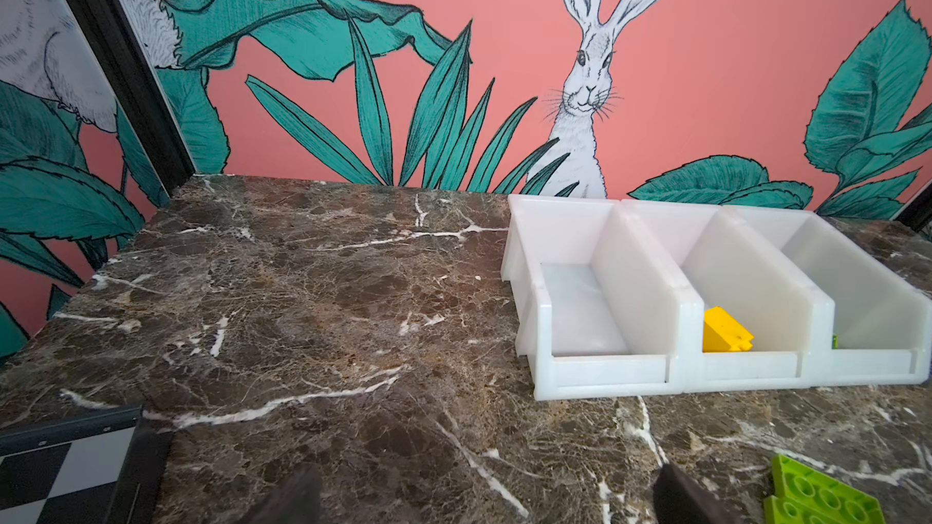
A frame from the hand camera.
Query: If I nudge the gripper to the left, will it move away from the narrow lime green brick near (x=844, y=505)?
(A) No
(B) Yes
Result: (B) Yes
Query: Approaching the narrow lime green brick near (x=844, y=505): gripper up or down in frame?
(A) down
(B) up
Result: (A) down
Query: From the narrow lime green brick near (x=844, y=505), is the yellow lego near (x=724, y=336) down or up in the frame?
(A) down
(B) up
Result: (B) up
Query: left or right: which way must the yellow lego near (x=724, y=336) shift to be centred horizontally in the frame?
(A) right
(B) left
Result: (B) left
